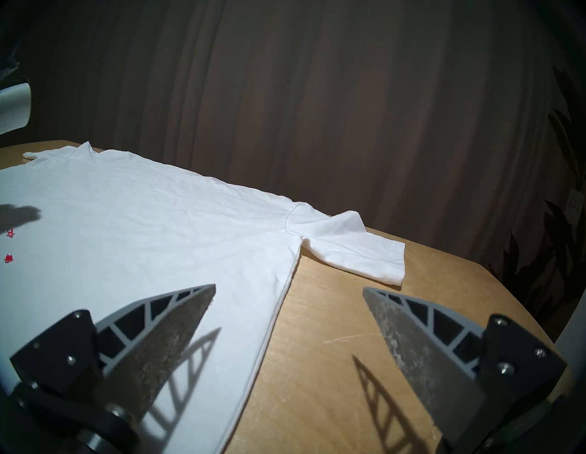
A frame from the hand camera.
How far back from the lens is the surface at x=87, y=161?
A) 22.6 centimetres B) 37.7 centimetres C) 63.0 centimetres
B
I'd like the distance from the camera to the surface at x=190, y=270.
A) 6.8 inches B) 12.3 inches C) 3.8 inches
A
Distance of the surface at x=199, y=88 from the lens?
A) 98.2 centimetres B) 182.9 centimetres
A
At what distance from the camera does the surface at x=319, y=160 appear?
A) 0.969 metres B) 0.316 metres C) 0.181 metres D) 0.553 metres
A
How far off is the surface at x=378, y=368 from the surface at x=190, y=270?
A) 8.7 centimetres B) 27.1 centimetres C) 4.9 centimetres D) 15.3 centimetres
D
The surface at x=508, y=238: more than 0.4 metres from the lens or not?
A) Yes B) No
A
